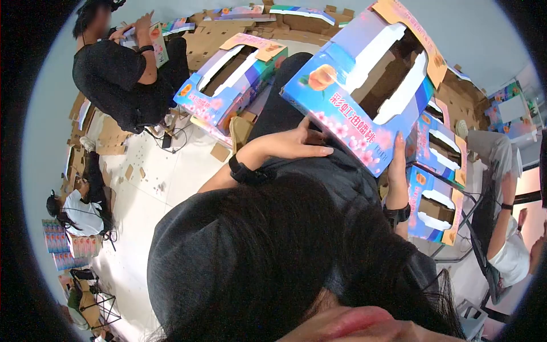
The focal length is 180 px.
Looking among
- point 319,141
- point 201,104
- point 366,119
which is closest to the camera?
point 366,119

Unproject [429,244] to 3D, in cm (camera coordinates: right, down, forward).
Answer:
(99.3, 52.7, 83.1)

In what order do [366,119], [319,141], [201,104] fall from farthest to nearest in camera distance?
[201,104] → [319,141] → [366,119]

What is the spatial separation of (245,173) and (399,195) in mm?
321

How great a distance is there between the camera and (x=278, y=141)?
12.16 inches

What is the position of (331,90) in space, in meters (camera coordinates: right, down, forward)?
(0.073, -0.131, 0.263)

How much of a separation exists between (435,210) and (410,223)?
50.8 cm

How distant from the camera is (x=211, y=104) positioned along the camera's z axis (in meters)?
0.48

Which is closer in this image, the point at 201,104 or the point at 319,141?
the point at 319,141

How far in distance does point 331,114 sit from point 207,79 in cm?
48.5

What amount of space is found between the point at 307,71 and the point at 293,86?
0.04m

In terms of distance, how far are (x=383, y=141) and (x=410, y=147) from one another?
1.447ft

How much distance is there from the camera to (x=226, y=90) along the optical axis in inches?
19.33

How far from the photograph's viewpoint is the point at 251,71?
50.7 cm

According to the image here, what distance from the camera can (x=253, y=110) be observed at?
599mm

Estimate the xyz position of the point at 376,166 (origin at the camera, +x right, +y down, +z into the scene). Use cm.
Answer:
(17.5, -0.6, 31.5)

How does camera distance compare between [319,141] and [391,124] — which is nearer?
[391,124]

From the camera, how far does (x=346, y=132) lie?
289 millimetres

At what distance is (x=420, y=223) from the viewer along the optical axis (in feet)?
1.61

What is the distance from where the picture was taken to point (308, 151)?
0.956ft

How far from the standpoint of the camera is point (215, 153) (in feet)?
3.12

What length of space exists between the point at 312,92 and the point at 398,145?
0.20m
